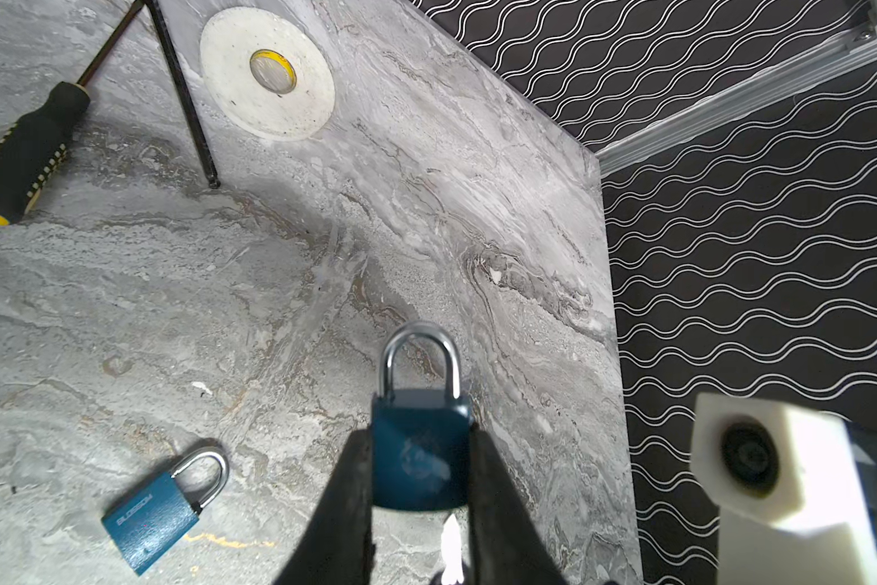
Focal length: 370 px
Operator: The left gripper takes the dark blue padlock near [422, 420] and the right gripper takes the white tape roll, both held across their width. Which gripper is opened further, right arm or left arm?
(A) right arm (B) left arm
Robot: A
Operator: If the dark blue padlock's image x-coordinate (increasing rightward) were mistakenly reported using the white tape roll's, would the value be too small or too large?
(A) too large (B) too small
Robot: B
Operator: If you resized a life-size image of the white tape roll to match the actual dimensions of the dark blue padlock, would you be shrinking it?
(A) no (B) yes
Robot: B
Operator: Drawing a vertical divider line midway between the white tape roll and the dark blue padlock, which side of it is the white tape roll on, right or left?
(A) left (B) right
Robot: A
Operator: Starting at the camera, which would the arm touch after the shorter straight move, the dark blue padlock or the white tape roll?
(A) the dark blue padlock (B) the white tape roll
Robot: A
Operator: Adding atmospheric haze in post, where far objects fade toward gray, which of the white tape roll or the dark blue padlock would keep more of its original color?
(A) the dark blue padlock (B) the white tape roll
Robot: A
